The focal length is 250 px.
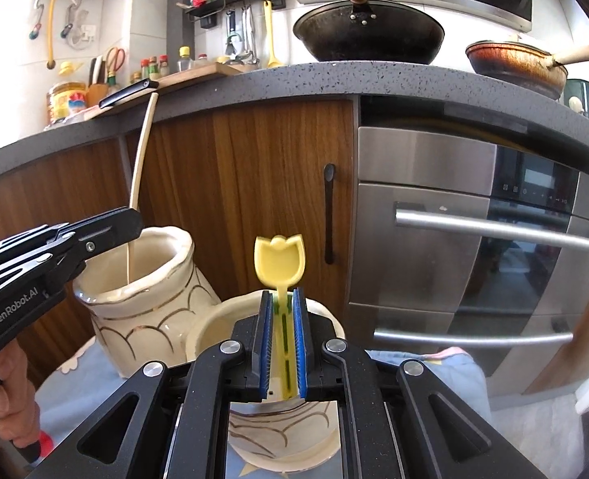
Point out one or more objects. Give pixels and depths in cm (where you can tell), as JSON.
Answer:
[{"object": "steel oven", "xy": [468, 232], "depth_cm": 26.4}, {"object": "light blue patterned cloth", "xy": [76, 375]}, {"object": "yellow tulip-shaped utensil", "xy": [279, 261], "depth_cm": 13.0}]

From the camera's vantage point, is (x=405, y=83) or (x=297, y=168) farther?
(x=297, y=168)

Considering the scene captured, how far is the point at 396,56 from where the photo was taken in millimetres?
380

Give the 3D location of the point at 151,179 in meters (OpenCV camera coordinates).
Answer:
(-0.292, -0.122, 0.445)

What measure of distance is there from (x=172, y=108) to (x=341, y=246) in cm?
35.1

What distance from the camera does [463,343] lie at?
1.107 ft

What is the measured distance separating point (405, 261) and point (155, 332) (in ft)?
1.13

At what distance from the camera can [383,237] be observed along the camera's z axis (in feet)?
1.15

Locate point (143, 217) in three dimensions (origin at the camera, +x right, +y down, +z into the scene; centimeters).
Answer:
(-34.8, -4.9, 50.4)

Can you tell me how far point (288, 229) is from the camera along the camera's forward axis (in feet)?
1.30

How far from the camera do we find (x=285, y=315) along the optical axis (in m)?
0.11

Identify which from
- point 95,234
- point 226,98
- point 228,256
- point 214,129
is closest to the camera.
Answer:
point 95,234

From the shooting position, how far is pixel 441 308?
37.1cm

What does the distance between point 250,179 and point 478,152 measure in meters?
0.34

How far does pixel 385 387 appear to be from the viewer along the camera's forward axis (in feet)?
0.21

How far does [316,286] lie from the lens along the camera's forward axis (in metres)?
0.43

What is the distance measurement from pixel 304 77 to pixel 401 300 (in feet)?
1.20
